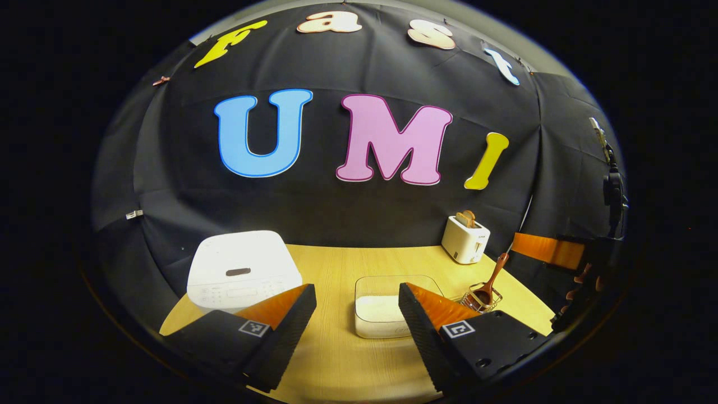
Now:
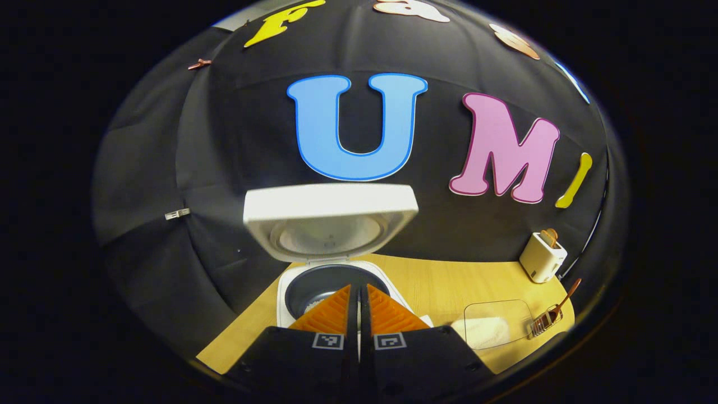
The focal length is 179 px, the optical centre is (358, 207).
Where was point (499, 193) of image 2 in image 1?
[387, 177]
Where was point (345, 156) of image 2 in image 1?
[252, 158]
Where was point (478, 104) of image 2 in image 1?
[354, 104]
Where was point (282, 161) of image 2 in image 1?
[210, 165]
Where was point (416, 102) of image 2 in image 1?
[303, 110]
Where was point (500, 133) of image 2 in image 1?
[378, 125]
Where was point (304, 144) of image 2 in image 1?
[224, 151]
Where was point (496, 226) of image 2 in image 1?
[397, 209]
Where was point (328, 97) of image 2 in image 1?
[241, 113]
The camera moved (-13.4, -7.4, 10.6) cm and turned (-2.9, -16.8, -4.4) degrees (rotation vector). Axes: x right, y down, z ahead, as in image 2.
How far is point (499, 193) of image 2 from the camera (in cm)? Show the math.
In image 1: (387, 177)
Lens distortion: too large to triangulate
Depth ≈ 39.1 cm
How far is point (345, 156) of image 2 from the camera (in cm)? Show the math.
In image 1: (252, 158)
Lens distortion: too large to triangulate
Depth ≈ 42.9 cm
